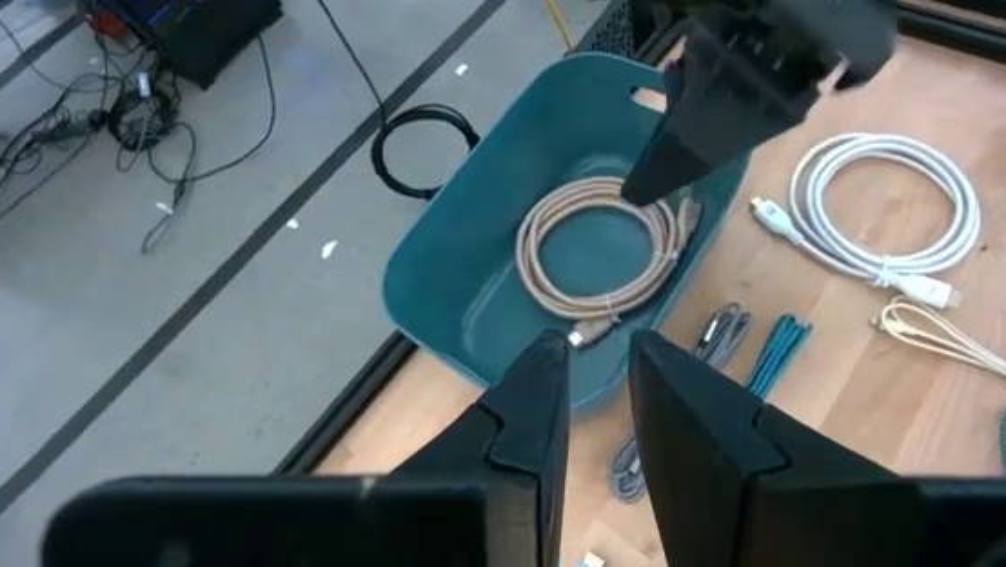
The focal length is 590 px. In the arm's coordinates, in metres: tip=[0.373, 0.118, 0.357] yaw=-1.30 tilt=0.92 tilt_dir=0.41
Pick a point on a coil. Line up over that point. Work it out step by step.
Coil: pixel (636, 289)
Where the gripper would land: (644, 540)
Offset right in the picture: about 0.011 m
Offset up in the picture: about 0.182 m
Picture right, in the arm's axes = (cos(yaw), sin(yaw)) = (cos(-1.30), sin(-1.30)) = (0.267, -0.964)
Picture up, in the arm's axes = (-sin(yaw), cos(yaw)) = (0.964, 0.267)
Move = offset right * picture right + offset up * picture up = 0.011 * (0.267, -0.964) + 0.182 * (0.964, 0.267) = (0.178, 0.038) m
New position = tip + move = (0.373, 0.118) + (0.178, 0.038) = (0.551, 0.156) m
Length of the move = sqrt(0.178^2 + 0.038^2) = 0.182 m
Lined up already (within 0.02 m)? 0.182 >= 0.02, so no
